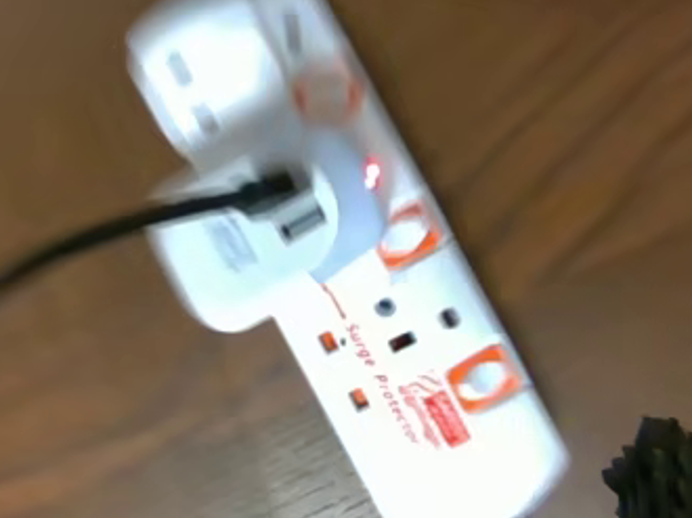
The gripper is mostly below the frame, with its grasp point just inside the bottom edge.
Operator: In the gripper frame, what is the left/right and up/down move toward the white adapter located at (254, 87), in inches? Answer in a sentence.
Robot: The move is 0.1 inches to the left and 1.1 inches up.
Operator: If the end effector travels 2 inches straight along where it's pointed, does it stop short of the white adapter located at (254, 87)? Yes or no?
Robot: yes
